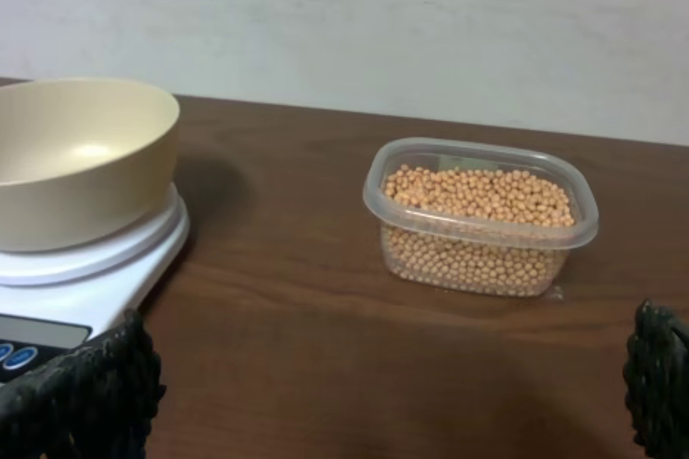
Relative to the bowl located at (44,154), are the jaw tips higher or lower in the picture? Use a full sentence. In the picture, the jaw tips appear lower than the bowl located at (44,154).
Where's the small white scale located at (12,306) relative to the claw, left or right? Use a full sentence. To center on the small white scale located at (12,306), the arm must translate left.
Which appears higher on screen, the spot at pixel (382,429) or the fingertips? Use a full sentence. The fingertips are higher in the image.
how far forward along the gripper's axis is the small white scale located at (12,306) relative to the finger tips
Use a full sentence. Looking down the gripper's axis, the fingertips are behind the small white scale located at (12,306) by 6.4 in.
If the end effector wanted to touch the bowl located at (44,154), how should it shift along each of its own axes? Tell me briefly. Go 10.8 in left, 2.4 in down and 11.2 in forward.
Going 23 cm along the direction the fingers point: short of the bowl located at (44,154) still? Yes.
